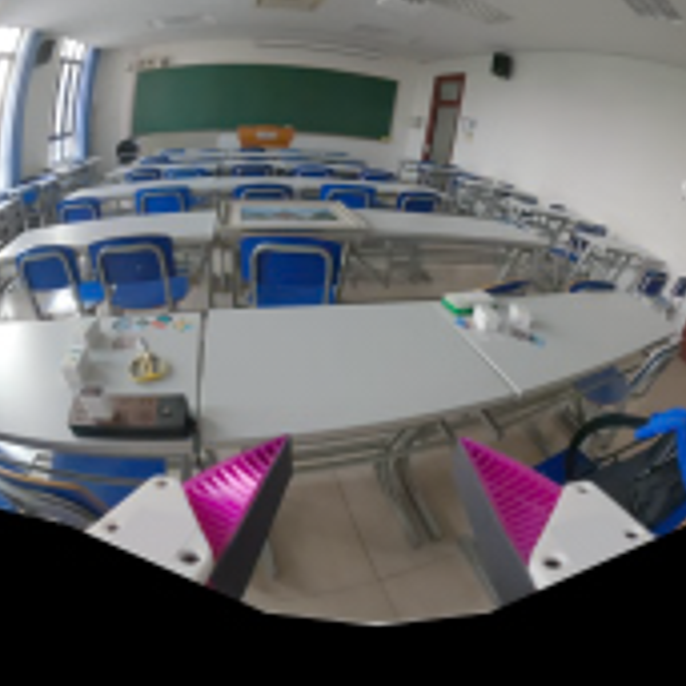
Determine whether the green board at (270, 102) or the long grey desk at (310, 375) is closer to the camera. Answer in a sentence.
Answer:
The closer one is the long grey desk.
Tell me which of point (627, 306) and the blue bag at (651, 471) sits nearer to the lens. Answer in a sentence.
Answer:
The blue bag at (651, 471) is closest.
I'd like to know how much farther point (359, 218) is than point (306, 286) from where the camera is. I need it in metres. Answer in a sentence.
Answer:
It's 0.212 meters farther away.
Say the depth of point (318, 583). I need it in metres. Tell me briefly.
Answer:
Estimated at 0.952 meters.
What distance is point (611, 351) from the camera at? I need it in metres. Tell me briefly.
Answer:
Approximately 0.845 meters.
